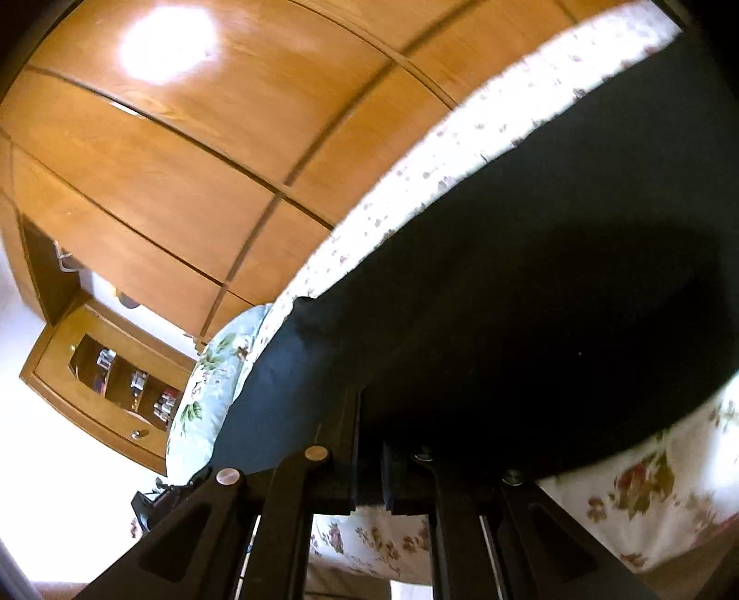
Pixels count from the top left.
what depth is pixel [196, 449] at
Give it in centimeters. That's 51.8 centimeters.
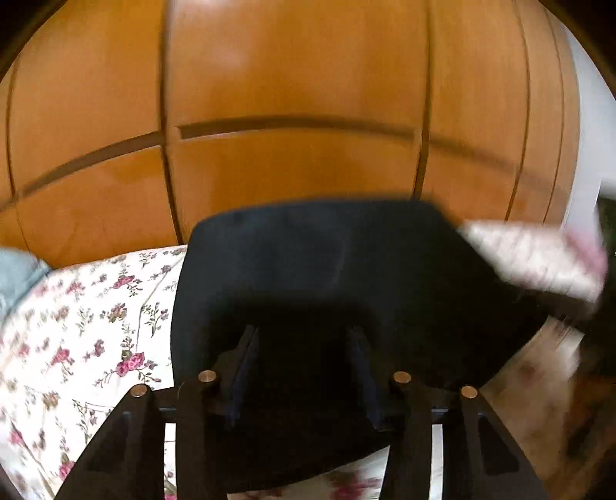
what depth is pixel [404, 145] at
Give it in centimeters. That's 31.3 centimeters.
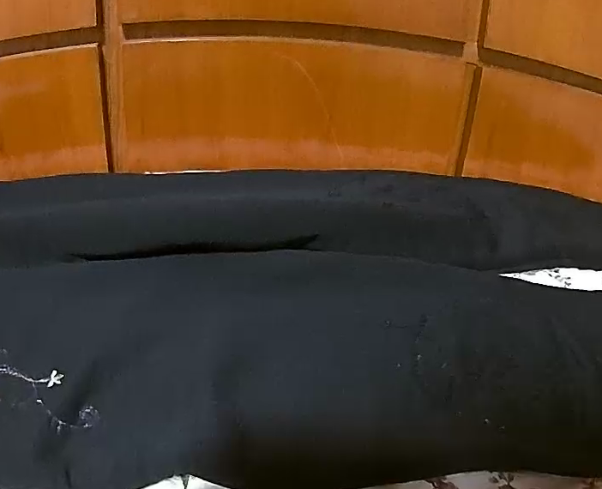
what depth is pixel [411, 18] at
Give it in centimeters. That's 52.0 centimeters.
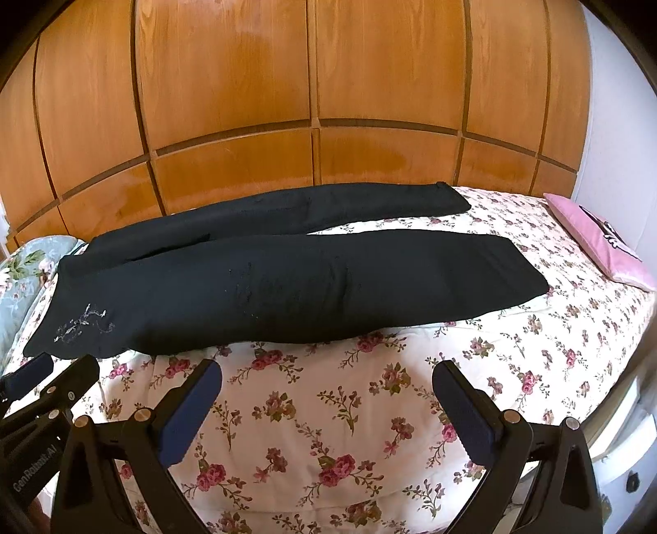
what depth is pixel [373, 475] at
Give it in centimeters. That's 13.9 centimeters.
